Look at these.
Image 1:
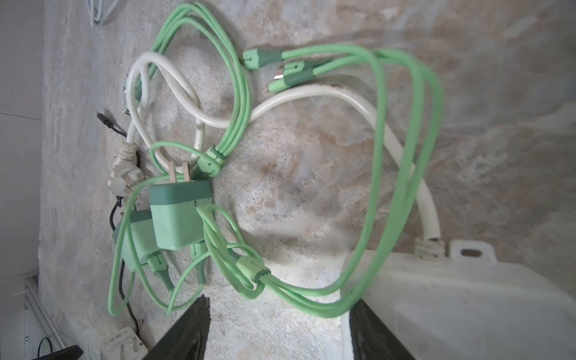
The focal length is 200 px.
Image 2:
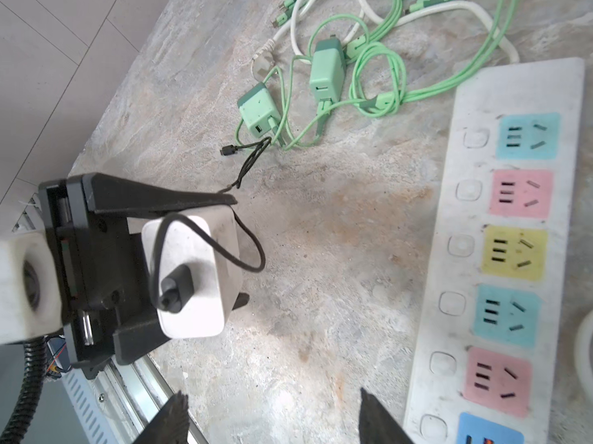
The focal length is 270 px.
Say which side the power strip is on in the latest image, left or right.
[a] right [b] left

a

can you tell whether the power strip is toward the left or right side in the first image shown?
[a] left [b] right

a

